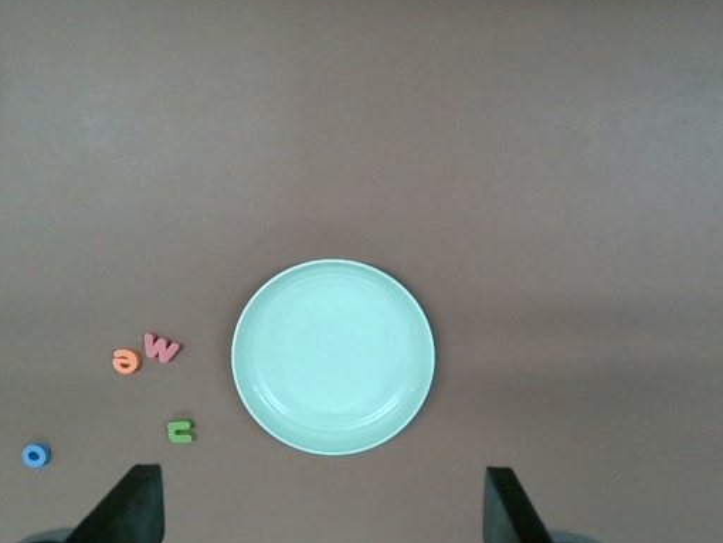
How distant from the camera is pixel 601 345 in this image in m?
0.56

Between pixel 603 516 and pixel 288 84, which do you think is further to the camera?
pixel 603 516

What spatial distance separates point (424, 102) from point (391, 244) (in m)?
0.14

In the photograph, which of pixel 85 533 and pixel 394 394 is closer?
pixel 85 533

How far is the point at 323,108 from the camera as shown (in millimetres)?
532

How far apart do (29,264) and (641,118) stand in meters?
0.63

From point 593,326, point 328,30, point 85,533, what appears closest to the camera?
point 85,533

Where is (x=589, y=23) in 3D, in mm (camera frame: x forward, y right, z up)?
(520, 217, 236)

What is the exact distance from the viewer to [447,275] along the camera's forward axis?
0.55 meters

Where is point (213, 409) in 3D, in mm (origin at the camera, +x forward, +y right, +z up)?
(572, -155, -144)

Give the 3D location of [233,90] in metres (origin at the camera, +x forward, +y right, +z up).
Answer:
(0.530, -0.123, 0.175)

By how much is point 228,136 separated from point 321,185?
0.10 metres

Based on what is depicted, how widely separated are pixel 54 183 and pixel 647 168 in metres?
0.59

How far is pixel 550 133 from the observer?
534 mm

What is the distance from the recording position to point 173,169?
540 millimetres

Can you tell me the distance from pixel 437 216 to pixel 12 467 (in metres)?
0.52

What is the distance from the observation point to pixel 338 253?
55.0cm

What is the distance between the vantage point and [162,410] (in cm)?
57.2

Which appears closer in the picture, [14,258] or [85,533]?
[85,533]

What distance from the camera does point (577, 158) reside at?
21.12 inches

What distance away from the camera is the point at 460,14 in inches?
20.48

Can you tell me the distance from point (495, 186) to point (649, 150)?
0.15 metres

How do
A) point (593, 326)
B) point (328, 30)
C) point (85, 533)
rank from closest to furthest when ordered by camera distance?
point (85, 533) < point (328, 30) < point (593, 326)
